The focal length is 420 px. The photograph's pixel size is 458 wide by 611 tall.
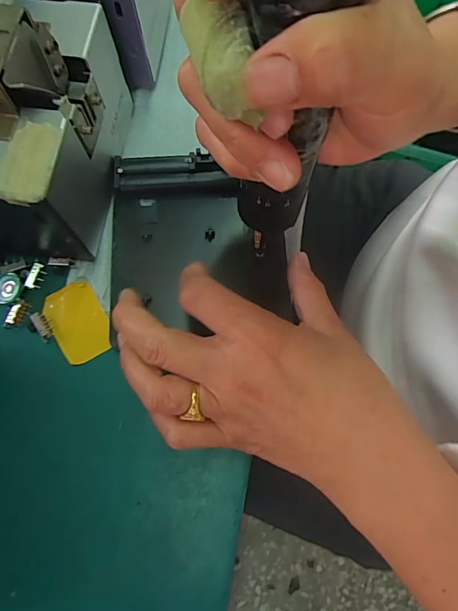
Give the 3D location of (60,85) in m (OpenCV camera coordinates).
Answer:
(-0.087, -0.114, 0.216)

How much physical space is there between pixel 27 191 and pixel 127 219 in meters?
0.083

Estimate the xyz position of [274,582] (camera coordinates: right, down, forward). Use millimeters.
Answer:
(93, 570, 858)

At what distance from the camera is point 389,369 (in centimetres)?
30.1

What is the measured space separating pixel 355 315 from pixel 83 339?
8.38 inches

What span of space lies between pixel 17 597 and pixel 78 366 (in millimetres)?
122

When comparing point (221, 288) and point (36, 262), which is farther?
point (36, 262)

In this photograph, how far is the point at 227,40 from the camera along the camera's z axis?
0.430 ft

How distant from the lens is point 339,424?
189 millimetres

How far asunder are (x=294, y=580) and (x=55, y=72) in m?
0.970

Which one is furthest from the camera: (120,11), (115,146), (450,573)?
(115,146)

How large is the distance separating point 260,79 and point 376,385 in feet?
0.469

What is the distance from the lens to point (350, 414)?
189 mm

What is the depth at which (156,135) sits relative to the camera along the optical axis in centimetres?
29.5

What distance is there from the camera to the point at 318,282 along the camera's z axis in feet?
0.812

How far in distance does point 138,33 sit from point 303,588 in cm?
97.8

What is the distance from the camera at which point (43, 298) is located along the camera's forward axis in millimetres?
262

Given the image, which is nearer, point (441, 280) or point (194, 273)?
point (194, 273)

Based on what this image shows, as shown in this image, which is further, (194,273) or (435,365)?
(435,365)

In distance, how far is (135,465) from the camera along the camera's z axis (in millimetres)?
234

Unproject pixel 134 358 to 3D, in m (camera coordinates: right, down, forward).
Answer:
(-0.049, 0.028, 0.217)

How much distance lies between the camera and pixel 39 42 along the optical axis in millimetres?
207

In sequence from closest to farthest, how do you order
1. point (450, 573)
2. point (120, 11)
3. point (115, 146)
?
1. point (450, 573)
2. point (120, 11)
3. point (115, 146)
